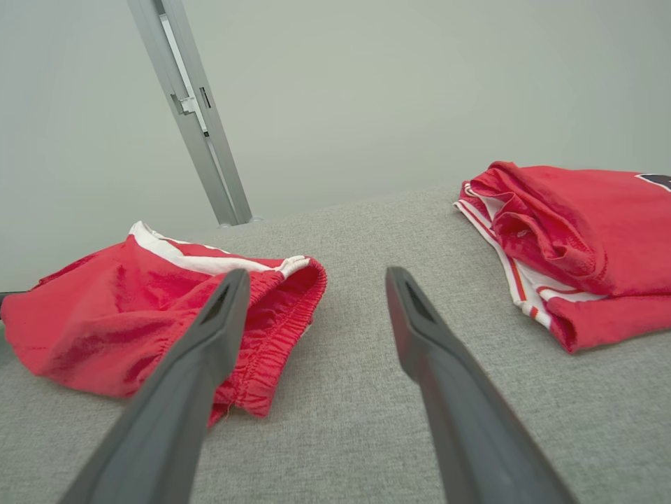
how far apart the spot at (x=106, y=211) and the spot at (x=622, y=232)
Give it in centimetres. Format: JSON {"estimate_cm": 81.3}
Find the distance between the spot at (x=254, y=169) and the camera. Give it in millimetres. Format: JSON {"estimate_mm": 667}
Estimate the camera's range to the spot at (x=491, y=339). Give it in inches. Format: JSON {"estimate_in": 8.2}
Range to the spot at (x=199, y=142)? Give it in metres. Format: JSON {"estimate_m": 0.632}
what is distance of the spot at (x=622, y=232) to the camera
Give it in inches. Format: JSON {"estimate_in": 9.5}
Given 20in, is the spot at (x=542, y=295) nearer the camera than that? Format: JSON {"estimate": true}
